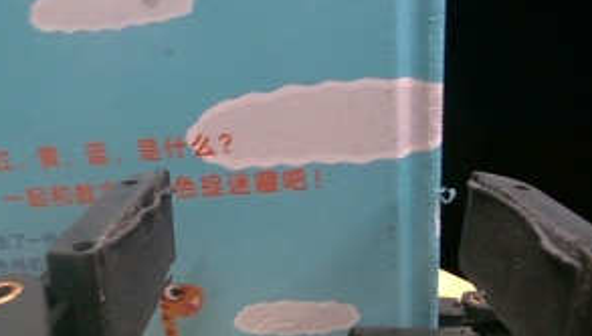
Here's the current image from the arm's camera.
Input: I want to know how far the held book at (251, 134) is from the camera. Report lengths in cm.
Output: 12.3
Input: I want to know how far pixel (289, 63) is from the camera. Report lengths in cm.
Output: 11.7
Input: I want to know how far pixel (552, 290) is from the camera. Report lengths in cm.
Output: 7.4
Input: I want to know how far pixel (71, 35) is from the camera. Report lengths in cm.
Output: 11.8
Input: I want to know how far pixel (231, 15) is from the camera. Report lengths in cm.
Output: 11.5
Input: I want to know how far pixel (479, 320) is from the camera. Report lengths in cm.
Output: 15.4
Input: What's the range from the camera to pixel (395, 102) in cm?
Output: 11.9
